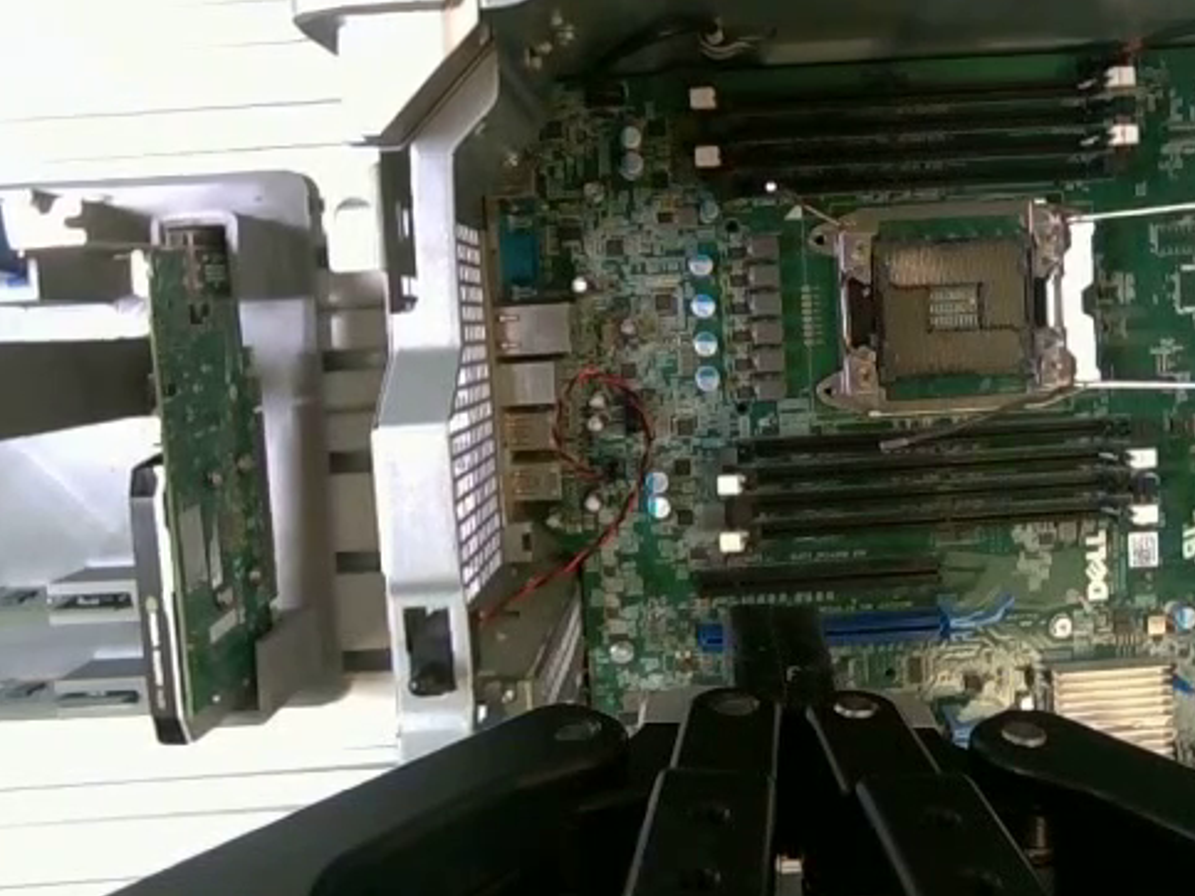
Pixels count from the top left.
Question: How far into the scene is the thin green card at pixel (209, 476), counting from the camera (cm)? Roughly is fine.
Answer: 32 cm.

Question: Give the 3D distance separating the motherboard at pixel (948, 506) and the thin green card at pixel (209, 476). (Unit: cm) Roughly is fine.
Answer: 26 cm.

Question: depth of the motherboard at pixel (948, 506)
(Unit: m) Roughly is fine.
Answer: 0.36 m.

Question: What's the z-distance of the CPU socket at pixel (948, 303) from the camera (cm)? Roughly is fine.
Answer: 36 cm.

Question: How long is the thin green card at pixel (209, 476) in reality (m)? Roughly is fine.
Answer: 0.16 m.

